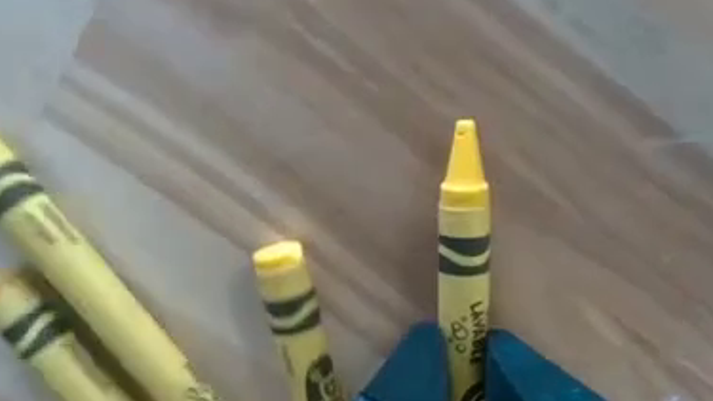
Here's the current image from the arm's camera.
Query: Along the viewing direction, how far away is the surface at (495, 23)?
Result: 100 mm
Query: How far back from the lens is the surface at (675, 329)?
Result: 107 mm
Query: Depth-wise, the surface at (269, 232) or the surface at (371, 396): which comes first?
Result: the surface at (371, 396)
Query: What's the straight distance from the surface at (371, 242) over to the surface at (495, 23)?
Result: 42 mm
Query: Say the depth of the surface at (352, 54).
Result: 102 mm
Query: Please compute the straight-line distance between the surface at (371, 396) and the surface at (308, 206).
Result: 41 mm
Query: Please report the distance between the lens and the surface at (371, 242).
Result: 108 mm
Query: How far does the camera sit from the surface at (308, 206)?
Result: 108 mm
